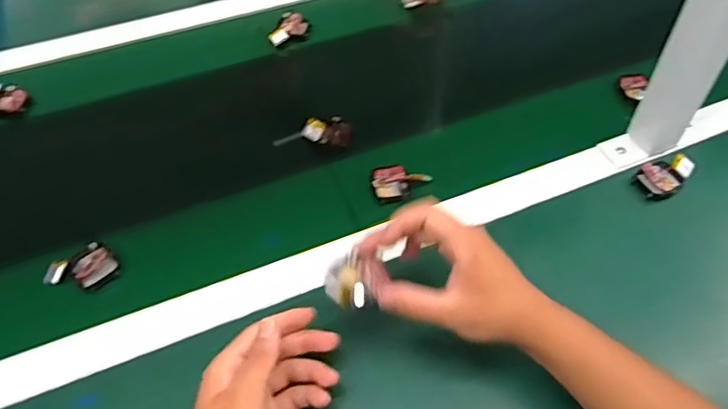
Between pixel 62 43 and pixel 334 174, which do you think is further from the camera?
pixel 62 43

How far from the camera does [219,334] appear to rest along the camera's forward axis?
1.627ft

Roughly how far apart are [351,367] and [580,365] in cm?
18.6

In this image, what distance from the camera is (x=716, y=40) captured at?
482 millimetres

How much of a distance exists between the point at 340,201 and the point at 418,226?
0.174 meters

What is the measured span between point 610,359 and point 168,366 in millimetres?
341

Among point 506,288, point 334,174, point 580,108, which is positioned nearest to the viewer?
point 506,288

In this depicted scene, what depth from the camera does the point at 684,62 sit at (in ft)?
1.673

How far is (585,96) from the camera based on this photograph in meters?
0.678

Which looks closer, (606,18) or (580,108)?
(606,18)

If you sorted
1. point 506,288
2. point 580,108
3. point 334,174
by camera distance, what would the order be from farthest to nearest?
1. point 580,108
2. point 334,174
3. point 506,288

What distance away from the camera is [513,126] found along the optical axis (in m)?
0.775

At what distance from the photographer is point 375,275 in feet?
1.423

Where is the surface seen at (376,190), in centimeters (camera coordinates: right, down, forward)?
(1.5, -1.5, 58.0)

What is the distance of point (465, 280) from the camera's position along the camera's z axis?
1.327 ft

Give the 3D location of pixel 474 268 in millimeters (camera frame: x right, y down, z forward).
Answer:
(80, 45, 402)

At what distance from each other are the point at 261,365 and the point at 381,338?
13.5 centimetres

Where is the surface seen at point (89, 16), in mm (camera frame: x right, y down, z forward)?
(-372, -259, 794)

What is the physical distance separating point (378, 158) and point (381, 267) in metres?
0.470

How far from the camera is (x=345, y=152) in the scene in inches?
24.28

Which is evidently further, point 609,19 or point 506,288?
point 609,19

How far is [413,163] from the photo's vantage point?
0.879m

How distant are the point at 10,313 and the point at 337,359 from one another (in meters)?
0.416
